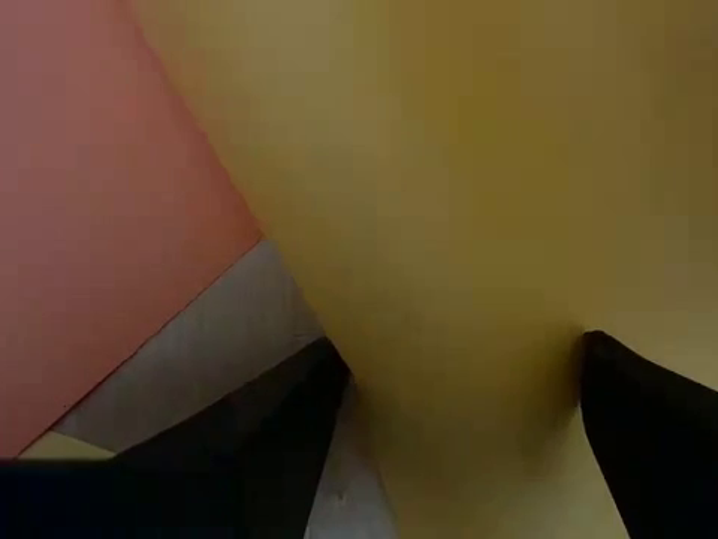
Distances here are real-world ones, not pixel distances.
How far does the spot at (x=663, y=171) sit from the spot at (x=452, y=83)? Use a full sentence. The spot at (x=663, y=171) lies at a distance from the spot at (x=452, y=83) of about 5.8 cm.
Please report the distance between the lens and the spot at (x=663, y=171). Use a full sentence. The spot at (x=663, y=171) lies at roughly 11.2 cm from the camera.
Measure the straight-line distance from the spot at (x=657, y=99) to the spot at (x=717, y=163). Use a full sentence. As the crow flies, the spot at (x=657, y=99) to the spot at (x=717, y=163) is 2.3 cm.
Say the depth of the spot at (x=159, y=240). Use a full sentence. The spot at (x=159, y=240) appears at a camera distance of 10.1 cm.
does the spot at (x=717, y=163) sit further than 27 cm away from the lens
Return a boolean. false
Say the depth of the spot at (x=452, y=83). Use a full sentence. In camera coordinates, the spot at (x=452, y=83) has a depth of 10.3 cm.
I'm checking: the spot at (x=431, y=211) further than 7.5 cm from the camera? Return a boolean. true
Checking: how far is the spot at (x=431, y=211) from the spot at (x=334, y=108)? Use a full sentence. The segment joining the spot at (x=431, y=211) and the spot at (x=334, y=108) has a length of 2.9 cm.
